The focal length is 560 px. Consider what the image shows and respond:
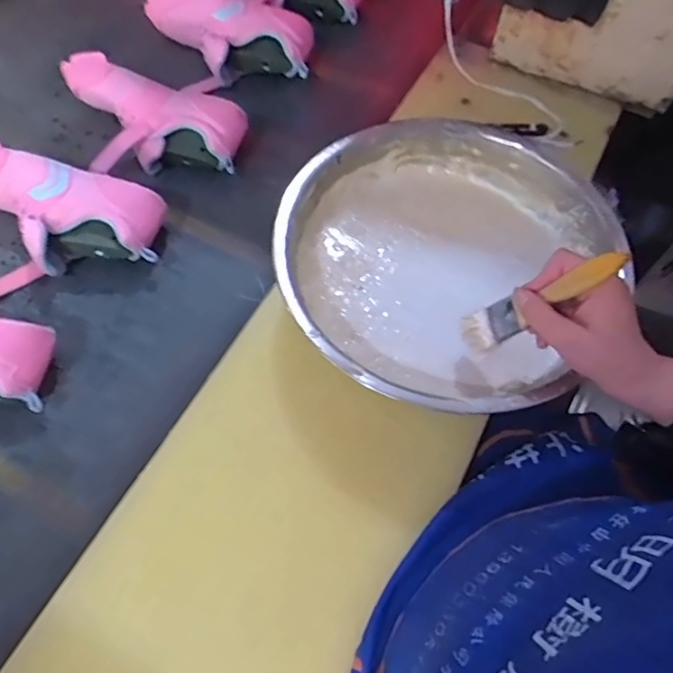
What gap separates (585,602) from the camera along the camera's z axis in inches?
12.01

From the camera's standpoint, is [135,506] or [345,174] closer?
[135,506]

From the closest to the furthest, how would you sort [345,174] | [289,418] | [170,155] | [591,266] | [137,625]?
[591,266] < [137,625] < [289,418] < [345,174] < [170,155]

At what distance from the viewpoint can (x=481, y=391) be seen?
1.743 ft

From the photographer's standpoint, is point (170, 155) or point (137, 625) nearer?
point (137, 625)

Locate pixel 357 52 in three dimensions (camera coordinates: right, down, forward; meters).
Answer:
(0.037, -0.494, 0.979)

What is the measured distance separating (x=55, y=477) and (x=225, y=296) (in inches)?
10.42

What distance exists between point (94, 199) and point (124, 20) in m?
0.46

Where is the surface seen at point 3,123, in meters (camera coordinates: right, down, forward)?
(-0.487, -0.312, 0.823)

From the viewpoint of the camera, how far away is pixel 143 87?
0.74 m

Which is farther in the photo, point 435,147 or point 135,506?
point 435,147

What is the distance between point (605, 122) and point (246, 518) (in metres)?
0.69

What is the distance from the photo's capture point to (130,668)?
1.477 ft

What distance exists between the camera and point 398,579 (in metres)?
0.47

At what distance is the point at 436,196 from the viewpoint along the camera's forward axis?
665mm

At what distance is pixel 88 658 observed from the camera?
1.472 ft

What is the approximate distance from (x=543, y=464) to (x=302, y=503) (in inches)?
8.87

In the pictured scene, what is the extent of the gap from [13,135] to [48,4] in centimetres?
27.8

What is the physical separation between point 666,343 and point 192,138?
941 millimetres

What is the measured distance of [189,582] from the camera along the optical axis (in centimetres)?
48.6

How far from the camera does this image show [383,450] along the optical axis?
1.898 feet

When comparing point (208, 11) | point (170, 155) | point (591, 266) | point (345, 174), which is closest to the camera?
point (591, 266)

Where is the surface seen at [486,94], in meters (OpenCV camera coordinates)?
(0.212, -0.341, 0.793)
